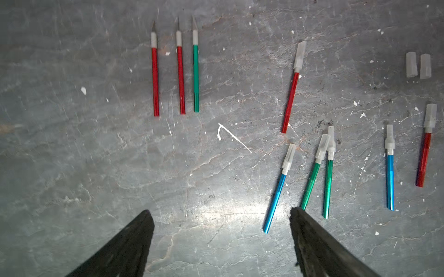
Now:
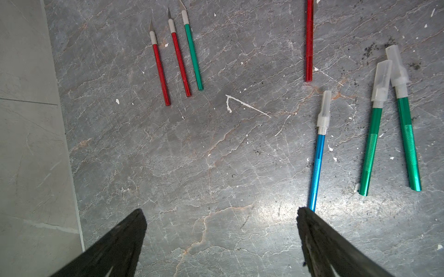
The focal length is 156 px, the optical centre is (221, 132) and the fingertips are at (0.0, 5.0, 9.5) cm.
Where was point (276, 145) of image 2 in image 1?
[251, 175]
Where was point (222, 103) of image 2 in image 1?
[213, 130]
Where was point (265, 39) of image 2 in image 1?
[260, 89]
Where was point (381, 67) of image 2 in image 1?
[324, 137]
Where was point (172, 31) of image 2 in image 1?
[178, 45]
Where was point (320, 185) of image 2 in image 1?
[275, 210]
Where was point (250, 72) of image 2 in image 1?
[243, 111]
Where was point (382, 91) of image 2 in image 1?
[322, 153]
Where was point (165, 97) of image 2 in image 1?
[155, 106]
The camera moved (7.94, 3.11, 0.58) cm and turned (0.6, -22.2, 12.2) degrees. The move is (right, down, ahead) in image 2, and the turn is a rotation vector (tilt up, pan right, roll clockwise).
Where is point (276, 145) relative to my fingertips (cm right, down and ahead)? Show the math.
Match in image 1: (251, 175)
Lens distortion: small
With the camera's turn undone = (251, 175) rotated by (-0.6, 22.2, -12.2) degrees = (334, 169)
Parallax in x = 334 - 276 = 58 px
Pixels from centre = 334 - 221 = 113 px
Depth = (focal length × move right - pixels from centre × move ahead) / parallax = (156 × 7.94 - 113 × 0.58) / 58 = (1238.64 - 65.54) / 58 = 1173.1 / 58 = 20.2 cm
Right of the camera ≈ 7.1 cm
Down from the camera ≈ 1.5 cm
From the fingertips = (right, down, depth) - fingertips = (7.1, 1.5, 20.2) - (0.0, 5.0, 9.5) = (7.1, -3.5, 10.7) cm
If I closed now, would that point be between the fingertips? no
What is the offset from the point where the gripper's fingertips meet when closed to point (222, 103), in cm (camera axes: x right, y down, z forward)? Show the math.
Match in image 1: (213, 130)
Lens distortion: small
With the camera's turn undone = (213, 130) rotated by (-0.6, 22.2, -12.2) degrees = (275, 127)
Parallax in x = 275 - 222 = 53 px
Pixels from centre = 275 - 221 = 54 px
Depth = (focal length × move right - pixels from centre × move ahead) / parallax = (156 × 7.94 - 54 × 0.58) / 53 = (1238.64 - 31.32) / 53 = 1207.32 / 53 = 22.8 cm
Right of the camera ≈ 0.1 cm
Down from the camera ≈ -4.0 cm
From the fingertips = (right, down, depth) - fingertips = (0.1, -4.0, 22.8) - (0.0, 5.0, 9.5) = (0.1, -9.0, 13.3) cm
If I closed now, would that point be between the fingertips? no
